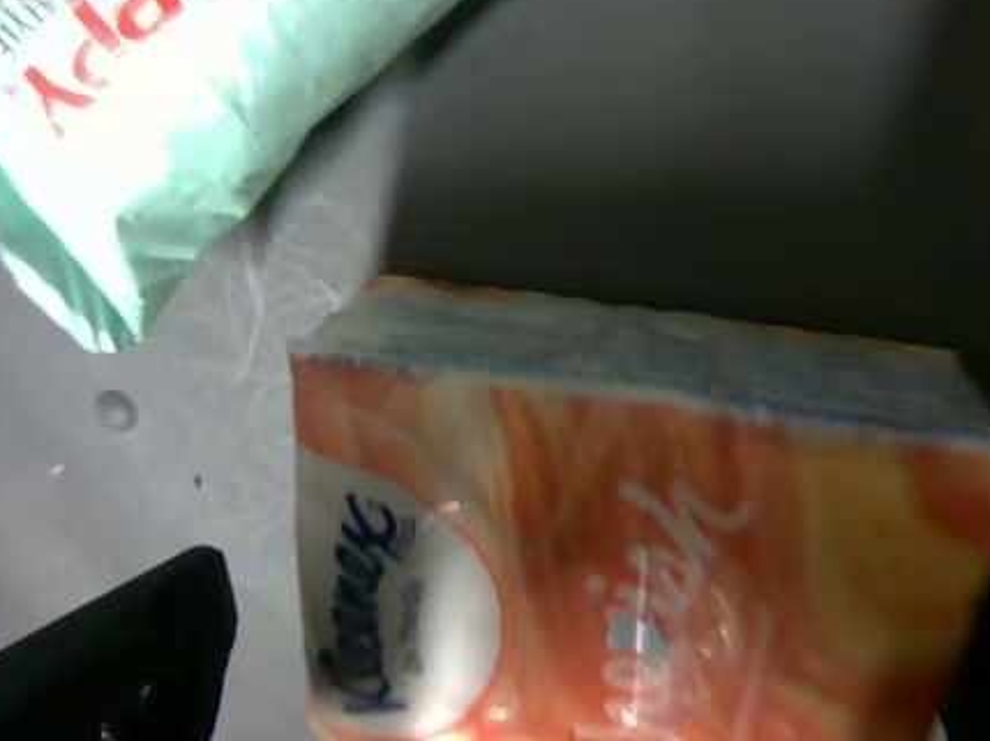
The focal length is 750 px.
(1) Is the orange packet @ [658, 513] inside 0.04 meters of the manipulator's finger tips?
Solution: yes
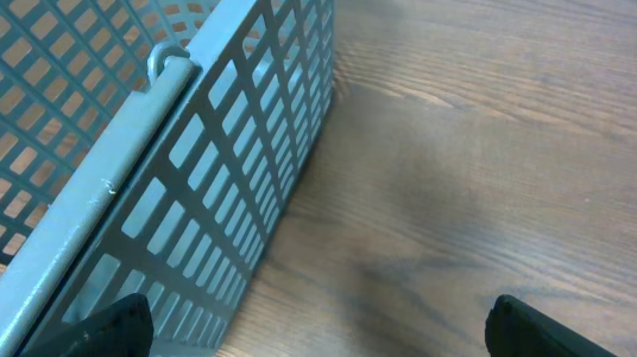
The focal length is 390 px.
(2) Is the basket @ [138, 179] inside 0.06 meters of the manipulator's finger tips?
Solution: no
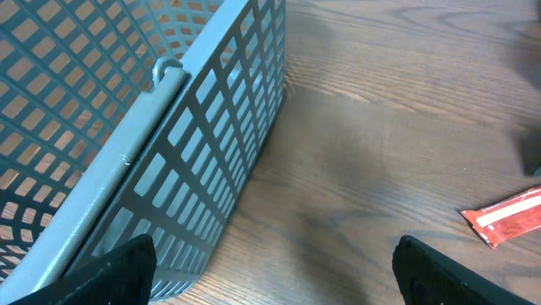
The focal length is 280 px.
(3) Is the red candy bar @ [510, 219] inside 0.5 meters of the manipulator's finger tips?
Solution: yes
